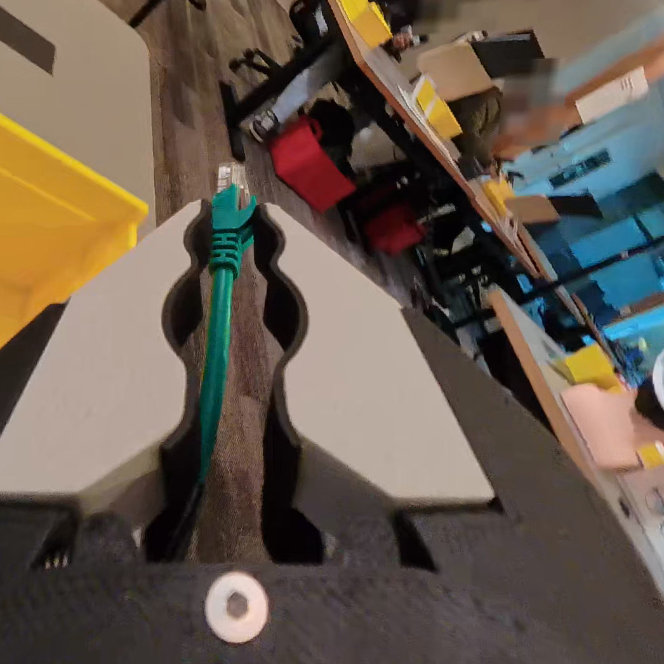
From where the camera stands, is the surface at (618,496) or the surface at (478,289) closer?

For the surface at (618,496) versus the surface at (478,289), closer to the camera is the surface at (618,496).

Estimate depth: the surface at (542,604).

The estimated depth of the surface at (542,604) from the camera is 2.5 inches.

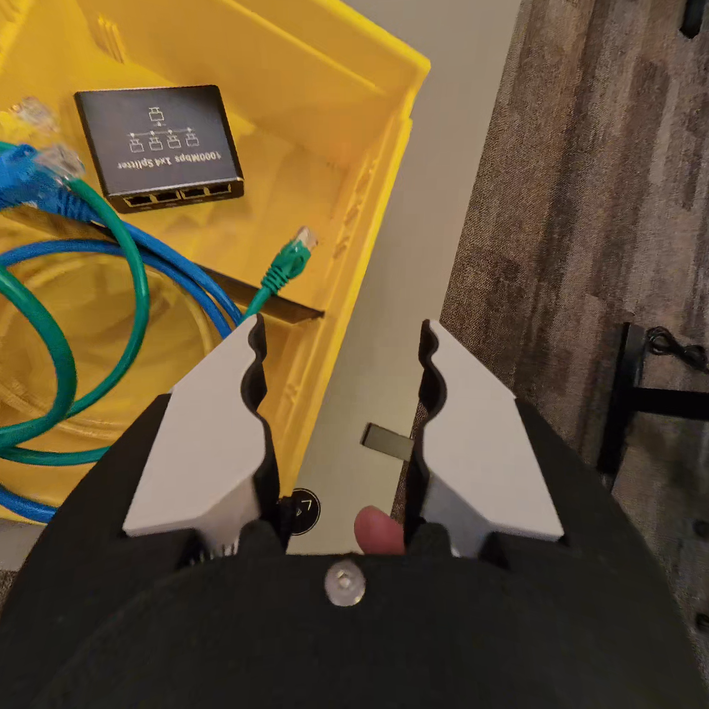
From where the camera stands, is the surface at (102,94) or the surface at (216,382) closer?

For the surface at (102,94) versus the surface at (216,382), closer to the camera is the surface at (216,382).

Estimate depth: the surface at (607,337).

The estimated depth of the surface at (607,337) from the camera is 50.6 inches.

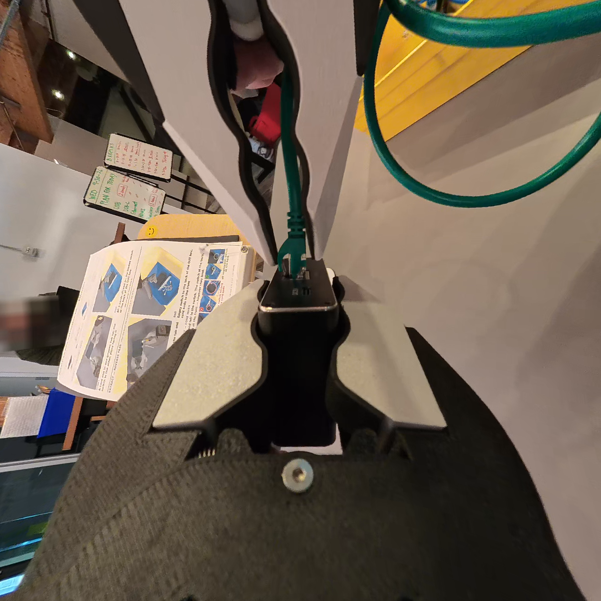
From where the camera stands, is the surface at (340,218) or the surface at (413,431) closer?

For the surface at (340,218) versus the surface at (413,431), closer to the camera is the surface at (413,431).

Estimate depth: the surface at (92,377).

The estimated depth of the surface at (92,377) from the camera is 17.2 inches.

